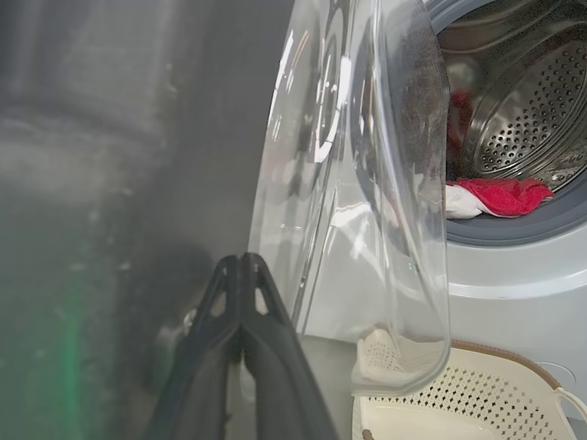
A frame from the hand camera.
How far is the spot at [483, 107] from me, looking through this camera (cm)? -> That's 73.3cm.
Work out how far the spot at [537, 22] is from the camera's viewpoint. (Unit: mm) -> It's 626mm away.
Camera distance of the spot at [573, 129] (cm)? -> I'd say 72.2cm.
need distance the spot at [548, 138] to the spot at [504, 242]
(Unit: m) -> Somewhere around 0.347m.
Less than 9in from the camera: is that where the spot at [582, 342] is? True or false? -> false
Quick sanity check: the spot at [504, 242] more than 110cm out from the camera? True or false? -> false
